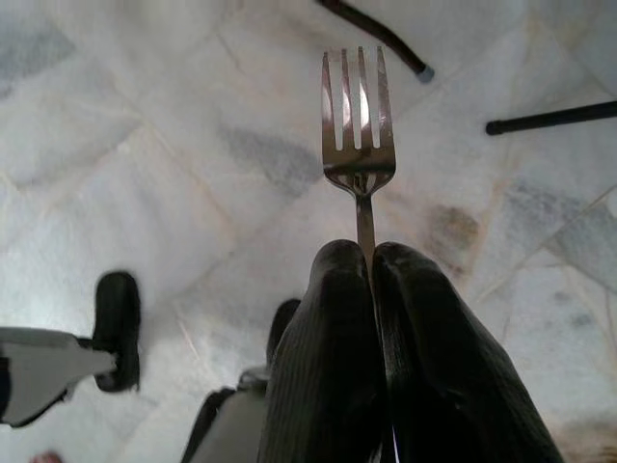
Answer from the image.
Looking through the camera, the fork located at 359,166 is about 0.122 m away.
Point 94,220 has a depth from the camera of 0.663 m.
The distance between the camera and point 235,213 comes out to 0.656 m.
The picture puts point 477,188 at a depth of 0.646 m.
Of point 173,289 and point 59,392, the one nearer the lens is point 59,392.
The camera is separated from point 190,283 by 0.651 m.
